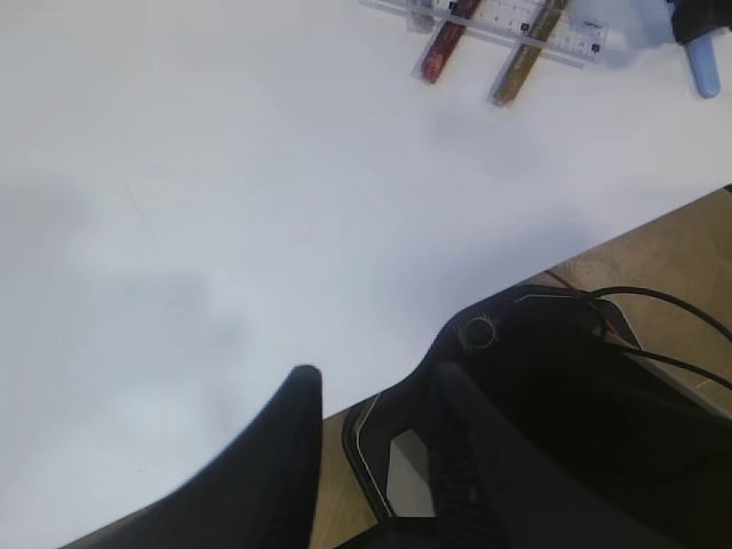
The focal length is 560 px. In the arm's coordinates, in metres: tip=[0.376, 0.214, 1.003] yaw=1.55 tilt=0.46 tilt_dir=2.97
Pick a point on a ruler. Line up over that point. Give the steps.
Ruler: at (578, 37)
Going straight down, the gripper lands at: (342, 338)
Error right in the picture ≈ 0.157 m
Error up in the picture ≈ 0.204 m
Picture right, in the arm's axes = (cos(yaw), sin(yaw)) = (cos(1.55), sin(1.55)) = (0.021, 1.000)
Picture up, in the arm's axes = (-sin(yaw), cos(yaw)) = (-1.000, 0.021)
Move = error right × picture right + error up × picture up = 0.157 × (0.021, 1.000) + 0.204 × (-1.000, 0.021) = (-0.201, 0.161) m
Goal = tip + move = (0.376, 0.214) + (-0.201, 0.161) = (0.175, 0.375) m
Length of the move = √((-0.201)² + 0.161²) = 0.258 m
Lined up before the move (within 0.02 m)? 0.258 ≥ 0.02, so no
